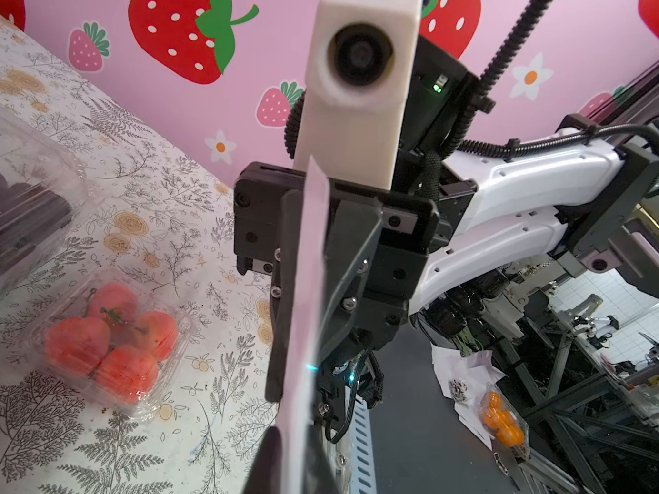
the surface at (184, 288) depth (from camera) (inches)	14
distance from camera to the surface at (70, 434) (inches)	8
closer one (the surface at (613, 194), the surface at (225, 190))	surface at (613, 194)
